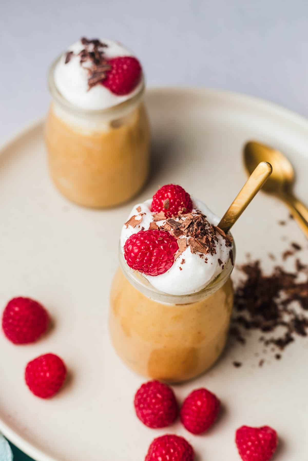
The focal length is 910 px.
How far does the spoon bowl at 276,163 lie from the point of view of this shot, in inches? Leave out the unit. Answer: 22
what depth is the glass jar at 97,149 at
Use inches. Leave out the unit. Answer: 19
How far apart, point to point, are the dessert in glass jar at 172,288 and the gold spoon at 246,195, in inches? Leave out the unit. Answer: 2
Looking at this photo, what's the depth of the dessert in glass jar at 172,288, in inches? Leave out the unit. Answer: 16
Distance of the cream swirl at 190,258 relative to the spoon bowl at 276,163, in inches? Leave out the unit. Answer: 7
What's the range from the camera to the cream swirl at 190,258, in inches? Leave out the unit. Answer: 15
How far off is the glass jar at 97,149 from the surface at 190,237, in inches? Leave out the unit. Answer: 5
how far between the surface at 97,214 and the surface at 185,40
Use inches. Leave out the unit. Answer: 8
